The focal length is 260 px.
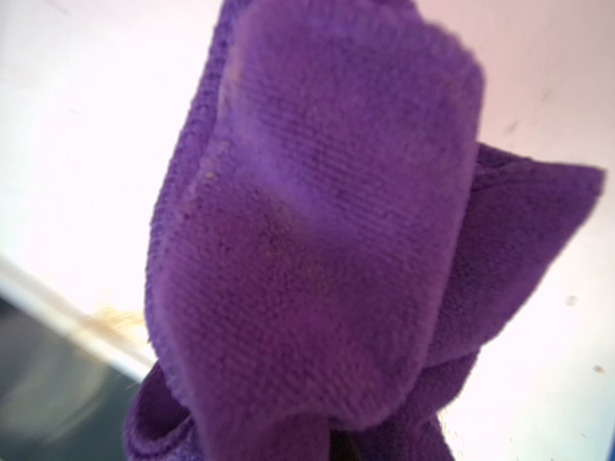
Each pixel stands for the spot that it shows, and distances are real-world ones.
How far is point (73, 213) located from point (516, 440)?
0.318m

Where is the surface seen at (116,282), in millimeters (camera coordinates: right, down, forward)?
(-122, 31, 162)

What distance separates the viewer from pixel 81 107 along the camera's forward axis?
14.3 centimetres

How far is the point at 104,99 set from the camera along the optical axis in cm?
14.2

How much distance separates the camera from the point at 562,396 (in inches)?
6.75

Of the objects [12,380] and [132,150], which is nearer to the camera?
[132,150]

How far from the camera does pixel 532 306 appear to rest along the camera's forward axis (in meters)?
0.161

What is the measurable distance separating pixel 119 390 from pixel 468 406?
0.778 ft

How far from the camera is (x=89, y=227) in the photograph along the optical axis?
6.12 inches

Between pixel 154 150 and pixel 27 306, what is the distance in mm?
133

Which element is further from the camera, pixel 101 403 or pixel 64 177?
pixel 101 403

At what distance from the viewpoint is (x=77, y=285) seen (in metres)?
0.162

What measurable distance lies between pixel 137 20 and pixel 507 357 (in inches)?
11.18

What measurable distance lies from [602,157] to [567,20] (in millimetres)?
69

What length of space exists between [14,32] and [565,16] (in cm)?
28.9

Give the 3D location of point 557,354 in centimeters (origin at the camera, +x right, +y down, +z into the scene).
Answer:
(15.7, 7.2, 16.6)

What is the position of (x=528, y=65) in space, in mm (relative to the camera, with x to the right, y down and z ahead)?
(114, -79, 136)

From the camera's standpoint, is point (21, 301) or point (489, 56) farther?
point (21, 301)

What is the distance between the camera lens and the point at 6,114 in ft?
0.473

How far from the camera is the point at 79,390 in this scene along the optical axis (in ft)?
0.576

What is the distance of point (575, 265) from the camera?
6.12 inches
